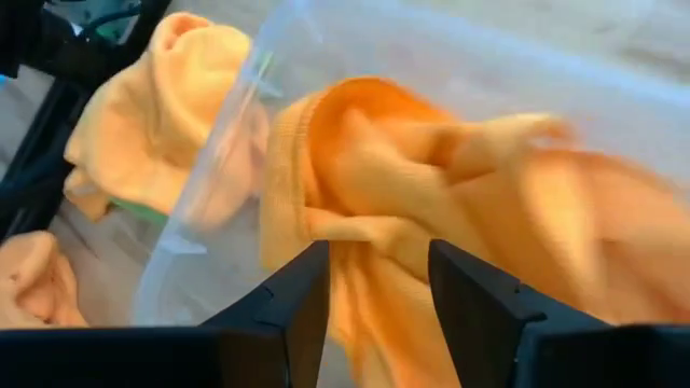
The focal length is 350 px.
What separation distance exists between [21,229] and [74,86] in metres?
0.176

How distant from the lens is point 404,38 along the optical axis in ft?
0.507

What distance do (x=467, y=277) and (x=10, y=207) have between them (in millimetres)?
483

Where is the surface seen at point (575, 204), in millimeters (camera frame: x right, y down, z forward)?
(77, 3, 120)

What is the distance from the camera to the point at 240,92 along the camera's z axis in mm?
161

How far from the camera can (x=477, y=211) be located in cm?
13.6

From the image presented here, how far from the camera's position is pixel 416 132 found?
0.556 ft

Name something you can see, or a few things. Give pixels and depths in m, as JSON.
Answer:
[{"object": "orange cloth", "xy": [453, 194], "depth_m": 0.140}]

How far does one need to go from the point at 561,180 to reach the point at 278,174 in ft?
0.386

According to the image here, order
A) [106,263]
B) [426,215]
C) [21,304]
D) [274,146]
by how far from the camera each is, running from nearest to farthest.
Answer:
1. [426,215]
2. [274,146]
3. [21,304]
4. [106,263]

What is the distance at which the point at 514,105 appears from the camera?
0.262 m

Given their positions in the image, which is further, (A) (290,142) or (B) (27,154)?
(B) (27,154)

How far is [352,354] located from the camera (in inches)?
5.82

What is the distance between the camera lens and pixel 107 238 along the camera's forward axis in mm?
370

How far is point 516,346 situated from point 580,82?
0.842 ft

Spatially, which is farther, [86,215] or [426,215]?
[86,215]

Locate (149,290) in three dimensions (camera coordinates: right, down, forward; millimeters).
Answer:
(-95, 45, 162)

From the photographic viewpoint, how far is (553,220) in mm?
117
